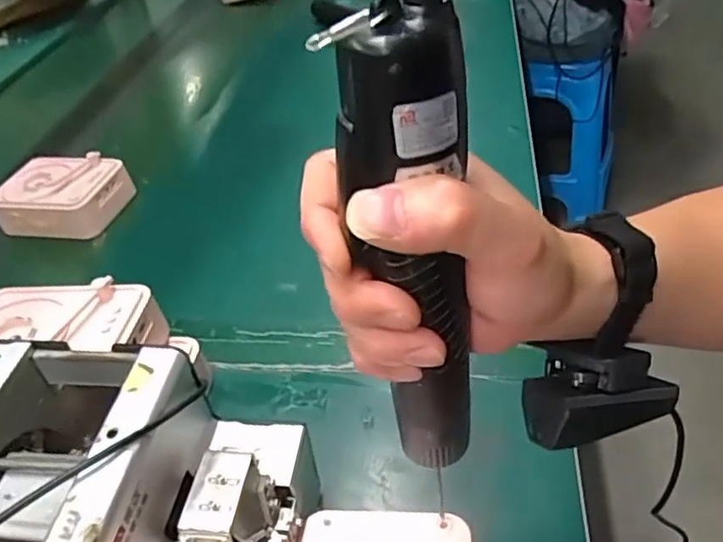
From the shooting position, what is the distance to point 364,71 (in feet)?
0.564

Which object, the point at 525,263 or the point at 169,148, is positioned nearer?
the point at 525,263

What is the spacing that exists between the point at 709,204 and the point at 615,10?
4.118ft

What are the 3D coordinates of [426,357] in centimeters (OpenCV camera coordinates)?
(2.4, 3.2, 22.3)

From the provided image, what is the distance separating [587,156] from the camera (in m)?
1.615

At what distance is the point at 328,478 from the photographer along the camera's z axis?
42.4 centimetres

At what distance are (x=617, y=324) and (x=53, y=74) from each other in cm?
134.0

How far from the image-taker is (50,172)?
712mm

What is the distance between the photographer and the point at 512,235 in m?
0.190

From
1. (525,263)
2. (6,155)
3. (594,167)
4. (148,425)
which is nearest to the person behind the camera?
(525,263)

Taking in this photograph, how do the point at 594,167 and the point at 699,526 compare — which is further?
the point at 594,167

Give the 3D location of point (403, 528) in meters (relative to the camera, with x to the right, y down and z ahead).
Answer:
(0.024, 0.147, 0.344)

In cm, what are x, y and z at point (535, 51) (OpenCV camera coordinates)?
(42.5, -53.4, 145.0)

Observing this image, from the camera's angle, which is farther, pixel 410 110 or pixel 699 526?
pixel 699 526

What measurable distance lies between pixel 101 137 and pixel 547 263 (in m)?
0.830

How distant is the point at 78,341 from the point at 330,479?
7.55 inches

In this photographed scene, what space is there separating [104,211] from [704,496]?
1.216m

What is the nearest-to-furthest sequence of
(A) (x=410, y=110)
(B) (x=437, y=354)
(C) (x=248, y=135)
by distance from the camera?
(A) (x=410, y=110) → (B) (x=437, y=354) → (C) (x=248, y=135)

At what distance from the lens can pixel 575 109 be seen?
1518mm

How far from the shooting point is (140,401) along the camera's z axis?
30.2cm

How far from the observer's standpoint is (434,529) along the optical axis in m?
0.339

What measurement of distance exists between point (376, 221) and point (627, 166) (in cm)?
213.9

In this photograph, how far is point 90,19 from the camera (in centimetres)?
132.0
